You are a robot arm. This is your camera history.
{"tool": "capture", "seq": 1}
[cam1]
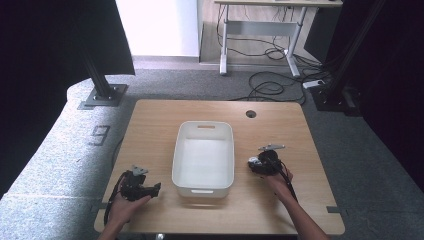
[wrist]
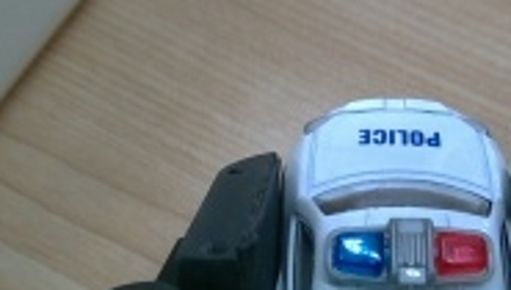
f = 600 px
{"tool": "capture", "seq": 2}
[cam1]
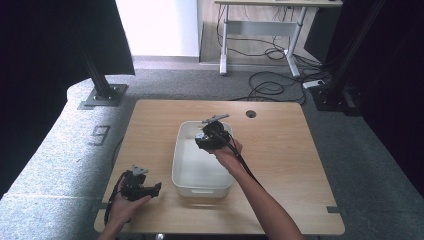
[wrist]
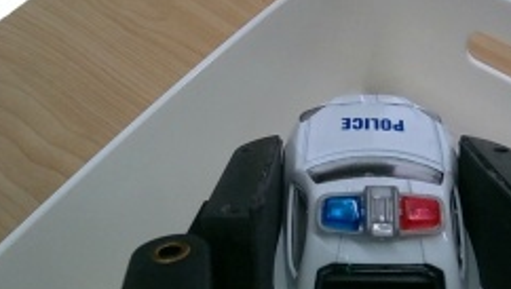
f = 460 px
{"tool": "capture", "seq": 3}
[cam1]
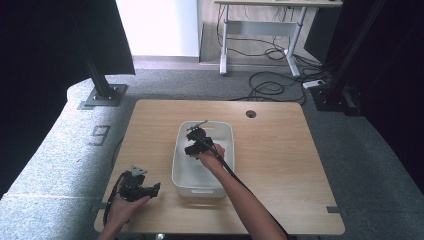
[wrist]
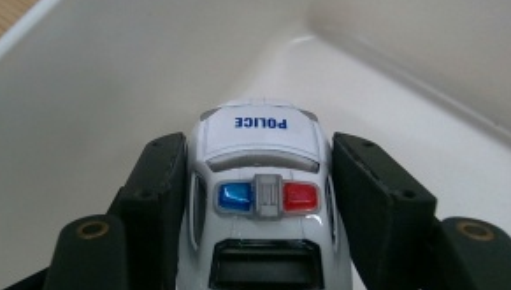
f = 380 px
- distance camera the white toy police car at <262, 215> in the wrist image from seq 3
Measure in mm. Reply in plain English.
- Roughly 80 mm from the viewpoint.
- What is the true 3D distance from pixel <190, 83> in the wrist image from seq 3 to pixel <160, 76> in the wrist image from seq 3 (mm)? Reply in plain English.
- ~18 mm
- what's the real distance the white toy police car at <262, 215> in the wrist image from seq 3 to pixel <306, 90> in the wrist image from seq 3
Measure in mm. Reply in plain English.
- They're about 97 mm apart.
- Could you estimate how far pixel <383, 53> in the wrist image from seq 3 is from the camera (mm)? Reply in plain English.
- Its depth is about 166 mm.
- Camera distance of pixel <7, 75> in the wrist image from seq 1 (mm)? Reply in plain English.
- Roughly 151 mm.
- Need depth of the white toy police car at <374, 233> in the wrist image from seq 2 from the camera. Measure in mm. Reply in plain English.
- 76 mm.
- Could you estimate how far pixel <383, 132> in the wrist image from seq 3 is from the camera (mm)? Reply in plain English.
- Looks like 161 mm.
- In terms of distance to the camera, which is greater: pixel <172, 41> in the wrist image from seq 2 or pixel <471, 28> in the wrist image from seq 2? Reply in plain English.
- The farther one is pixel <172, 41> in the wrist image from seq 2.
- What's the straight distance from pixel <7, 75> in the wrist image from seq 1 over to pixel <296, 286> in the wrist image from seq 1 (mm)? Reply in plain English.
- Around 98 mm, point to point.
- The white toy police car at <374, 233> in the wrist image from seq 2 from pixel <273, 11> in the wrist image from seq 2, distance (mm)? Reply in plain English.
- Approximately 133 mm.
